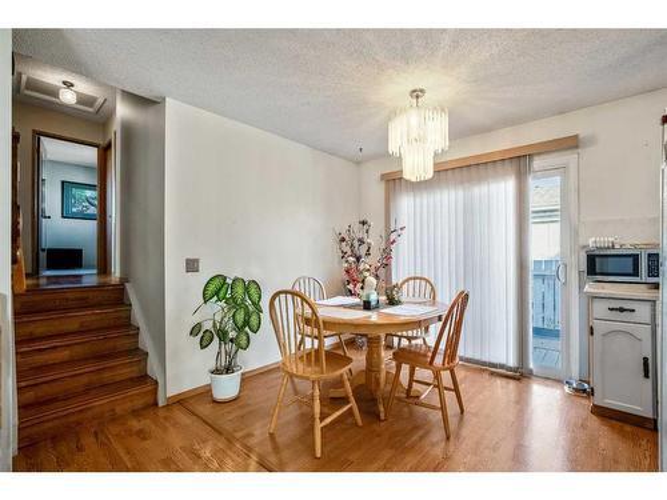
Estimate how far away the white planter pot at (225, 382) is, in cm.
245.1
